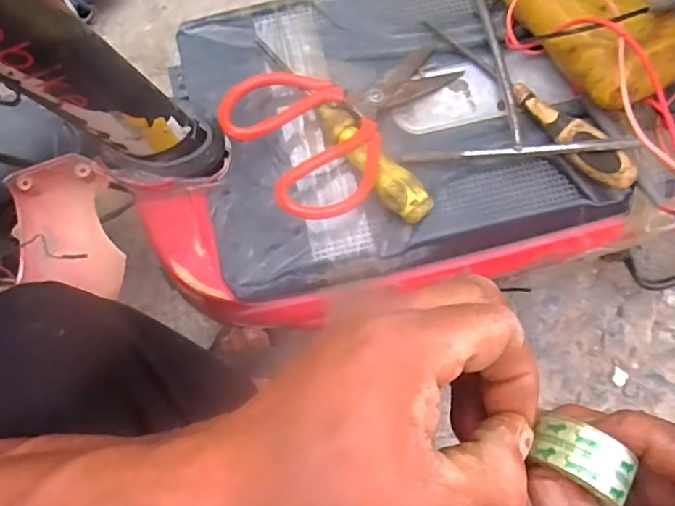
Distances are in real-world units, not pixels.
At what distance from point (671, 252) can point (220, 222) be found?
687mm

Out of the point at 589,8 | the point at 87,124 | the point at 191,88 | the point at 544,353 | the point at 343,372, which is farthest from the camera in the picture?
the point at 544,353

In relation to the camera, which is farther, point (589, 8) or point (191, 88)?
point (191, 88)

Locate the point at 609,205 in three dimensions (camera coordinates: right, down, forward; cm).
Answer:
(22.2, -3.8, 45.2)

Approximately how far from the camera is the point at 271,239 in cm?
44.3

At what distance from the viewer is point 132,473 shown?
0.205m

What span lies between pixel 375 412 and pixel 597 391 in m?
0.685

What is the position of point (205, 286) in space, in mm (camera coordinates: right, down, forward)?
(-103, 26, 432)

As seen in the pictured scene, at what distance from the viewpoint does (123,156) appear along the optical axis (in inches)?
16.20

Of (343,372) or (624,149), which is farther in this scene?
(624,149)

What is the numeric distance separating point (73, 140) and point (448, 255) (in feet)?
1.251

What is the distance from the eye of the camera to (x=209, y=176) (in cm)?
44.6

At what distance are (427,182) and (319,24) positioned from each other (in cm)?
17.1

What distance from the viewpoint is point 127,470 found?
0.207 meters

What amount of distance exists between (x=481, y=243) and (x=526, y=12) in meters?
0.187

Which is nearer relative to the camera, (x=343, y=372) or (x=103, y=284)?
(x=343, y=372)

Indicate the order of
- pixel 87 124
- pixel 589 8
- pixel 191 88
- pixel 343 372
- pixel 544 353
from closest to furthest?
1. pixel 343 372
2. pixel 87 124
3. pixel 589 8
4. pixel 191 88
5. pixel 544 353

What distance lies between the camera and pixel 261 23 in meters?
0.475

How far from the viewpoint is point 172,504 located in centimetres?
19.9

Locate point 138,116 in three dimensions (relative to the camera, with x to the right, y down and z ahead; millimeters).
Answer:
(-129, -89, 361)

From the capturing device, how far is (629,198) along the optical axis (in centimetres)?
45.0

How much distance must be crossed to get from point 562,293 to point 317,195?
1.545 feet

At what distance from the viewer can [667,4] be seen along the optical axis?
1.314 feet
